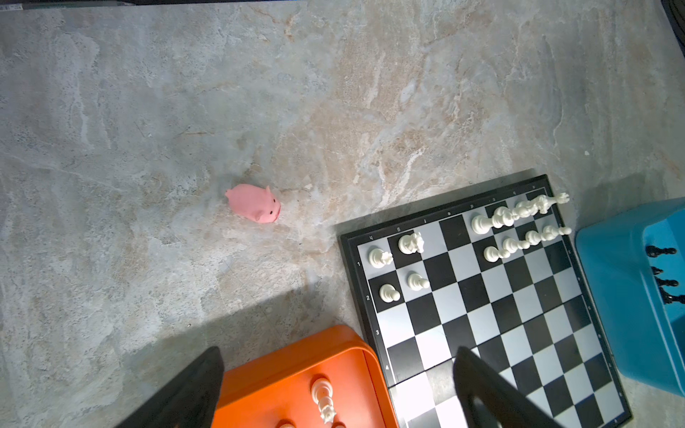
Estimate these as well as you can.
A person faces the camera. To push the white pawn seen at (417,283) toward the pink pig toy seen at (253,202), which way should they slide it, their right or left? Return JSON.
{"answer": "right"}
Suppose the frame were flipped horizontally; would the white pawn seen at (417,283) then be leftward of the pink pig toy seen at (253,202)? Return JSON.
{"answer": "yes"}
